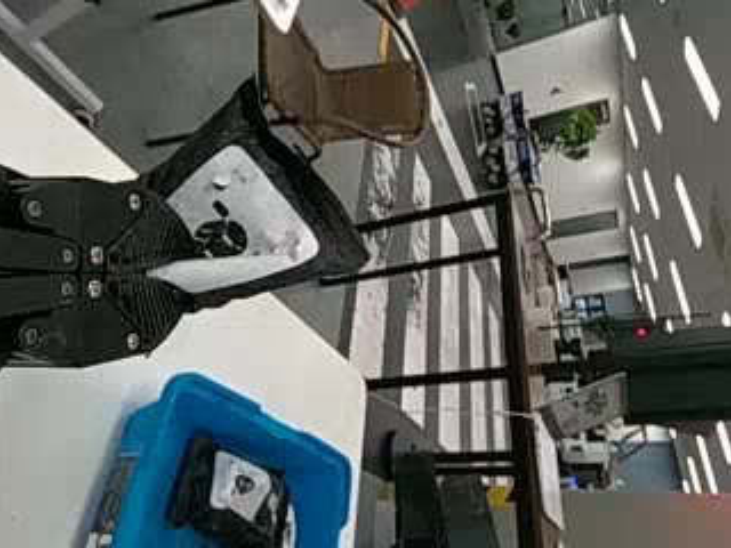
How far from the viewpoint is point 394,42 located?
4.373 m

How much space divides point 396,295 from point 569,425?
6.381 ft

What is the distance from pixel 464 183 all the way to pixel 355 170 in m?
3.426

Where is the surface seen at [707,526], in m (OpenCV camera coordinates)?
(1.344, 0.997, 1.977)

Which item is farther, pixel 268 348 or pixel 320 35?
pixel 320 35

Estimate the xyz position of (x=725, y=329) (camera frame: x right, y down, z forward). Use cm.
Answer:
(124.3, 19.4, 173.6)

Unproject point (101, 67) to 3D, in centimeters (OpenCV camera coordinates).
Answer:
(-76.5, -60.0, 139.5)

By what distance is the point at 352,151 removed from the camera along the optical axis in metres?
3.048

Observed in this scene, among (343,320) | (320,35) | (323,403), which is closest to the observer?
(323,403)

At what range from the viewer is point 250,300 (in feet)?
2.034

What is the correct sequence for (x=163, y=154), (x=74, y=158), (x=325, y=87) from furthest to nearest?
(x=325, y=87) → (x=163, y=154) → (x=74, y=158)

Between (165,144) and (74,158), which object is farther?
(165,144)

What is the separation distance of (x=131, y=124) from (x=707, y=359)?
1.957m

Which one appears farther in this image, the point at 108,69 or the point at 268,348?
the point at 108,69

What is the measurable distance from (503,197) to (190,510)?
5.080 ft

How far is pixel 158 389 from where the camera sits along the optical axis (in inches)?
18.29

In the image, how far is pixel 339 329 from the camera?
2483 mm

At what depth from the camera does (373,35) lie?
3928 millimetres

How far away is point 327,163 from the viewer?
8.838ft

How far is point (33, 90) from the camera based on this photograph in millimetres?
399

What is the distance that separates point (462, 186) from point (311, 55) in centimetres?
454.3

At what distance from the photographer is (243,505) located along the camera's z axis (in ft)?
1.555

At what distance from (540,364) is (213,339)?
1.294 metres
